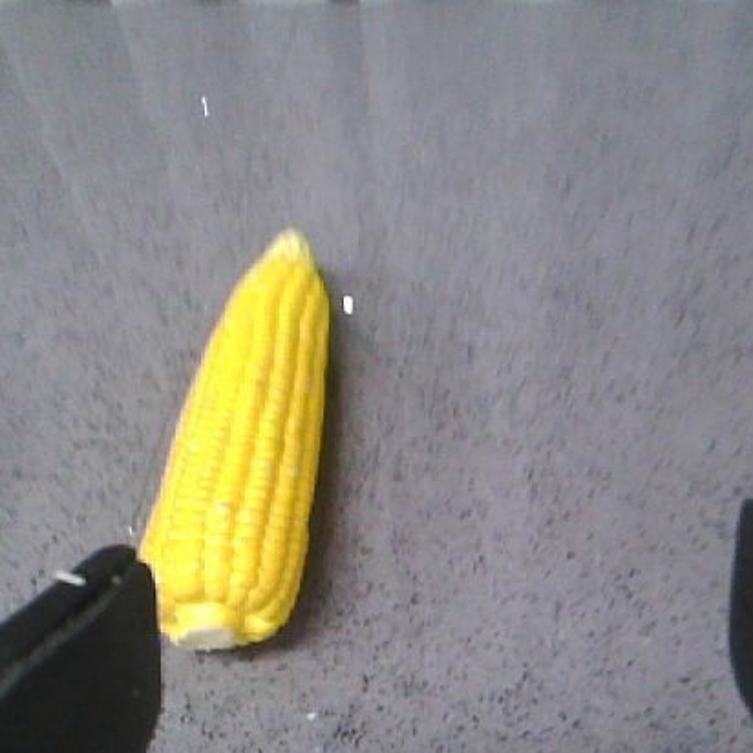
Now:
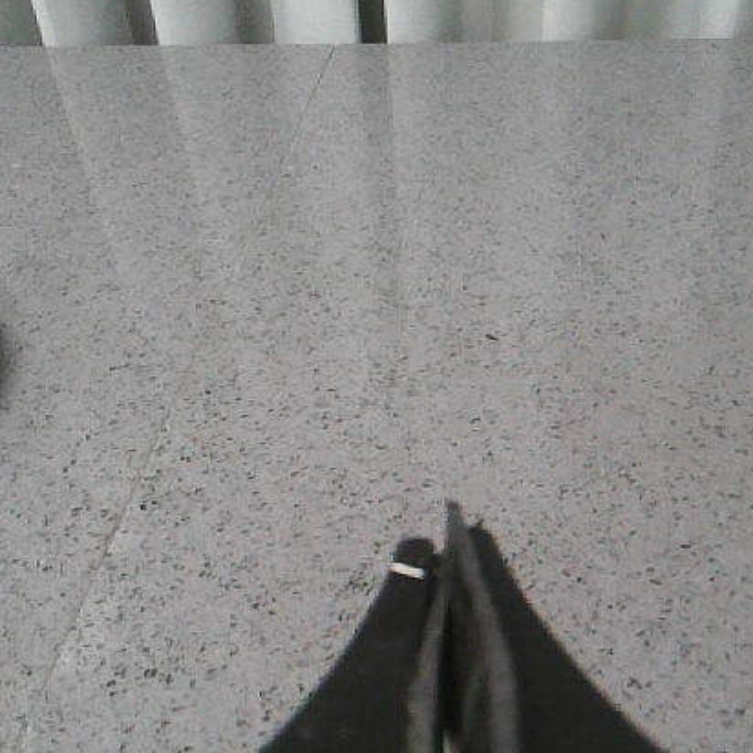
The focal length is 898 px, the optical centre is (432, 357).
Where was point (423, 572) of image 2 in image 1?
on the gripper
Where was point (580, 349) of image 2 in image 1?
[574, 419]
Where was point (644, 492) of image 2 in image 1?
[642, 606]
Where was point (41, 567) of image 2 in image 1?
hidden
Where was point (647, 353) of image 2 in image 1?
[645, 424]
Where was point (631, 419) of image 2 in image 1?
[628, 511]
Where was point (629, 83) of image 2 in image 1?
[625, 53]
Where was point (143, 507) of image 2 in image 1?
hidden
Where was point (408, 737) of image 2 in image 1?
on the gripper
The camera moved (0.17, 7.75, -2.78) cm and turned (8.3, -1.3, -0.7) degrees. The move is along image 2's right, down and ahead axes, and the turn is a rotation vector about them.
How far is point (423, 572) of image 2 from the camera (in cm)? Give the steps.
Match in image 1: it moves with the camera, so can't triangulate
Depth ≈ 10.0 cm
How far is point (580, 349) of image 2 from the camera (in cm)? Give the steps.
Match in image 1: (574, 419)
Lens distortion: small
Without the rotation = (574, 419) rotated by (-8.3, 1.3, 0.7) degrees = (597, 554)
Parallax in y = 554 - 349 = 205 px
Pixels from centre = 554 - 357 = 197 px
Depth = (focal length · move down - pixels from centre · move ahead) / parallax = (898 · 7.75 - 197 · (-2.78)) / 205 = (6959.5 - (-547.66)) / 205 = 7507.16 / 205 = 36.6 cm
